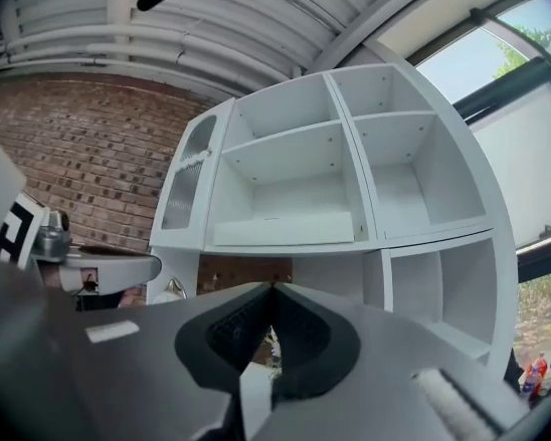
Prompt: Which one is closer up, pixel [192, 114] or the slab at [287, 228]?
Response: The slab at [287, 228].

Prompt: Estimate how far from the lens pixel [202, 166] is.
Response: Roughly 44.9 cm.

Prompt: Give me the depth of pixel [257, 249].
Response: Roughly 32.3 cm.

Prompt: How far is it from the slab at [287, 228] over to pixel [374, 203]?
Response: Roughly 17.7 cm.

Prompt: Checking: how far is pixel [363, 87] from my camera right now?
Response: Roughly 42.6 cm.

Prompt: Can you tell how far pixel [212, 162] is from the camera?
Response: Roughly 43.4 cm.

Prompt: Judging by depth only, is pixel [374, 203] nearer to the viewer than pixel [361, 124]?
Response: Yes.

